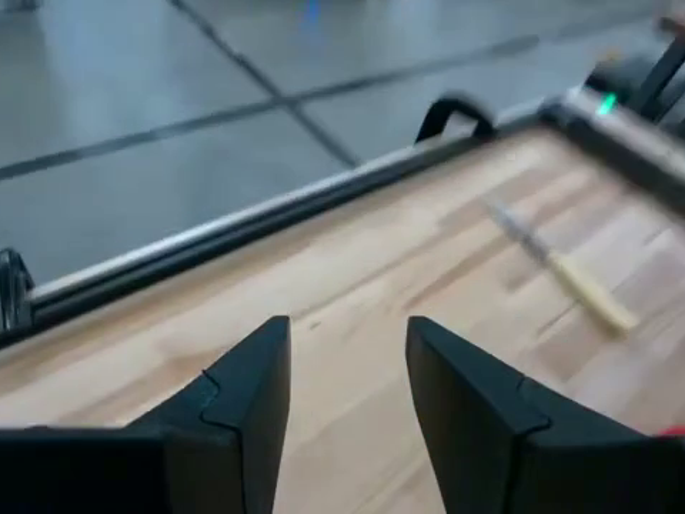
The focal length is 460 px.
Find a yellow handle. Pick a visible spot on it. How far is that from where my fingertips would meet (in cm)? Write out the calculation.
Where the fingertips would meet: at (355, 342), depth ≈ 11.0 cm
Yellow handle: at (577, 280), depth ≈ 49.2 cm
Forward = object depth − fingertip depth = 49.2 − 11.0 = 38.2 cm
Right of the fingertips ≈ 27.3 cm
Down from the fingertips ≈ 0.2 cm
Straight-line distance = √(forward² + right² + down²) = √(38.2² + 27.3² + 0.2²) = 47.0 cm
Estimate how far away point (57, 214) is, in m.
1.576
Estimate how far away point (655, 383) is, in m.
0.429
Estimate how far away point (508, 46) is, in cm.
328.1
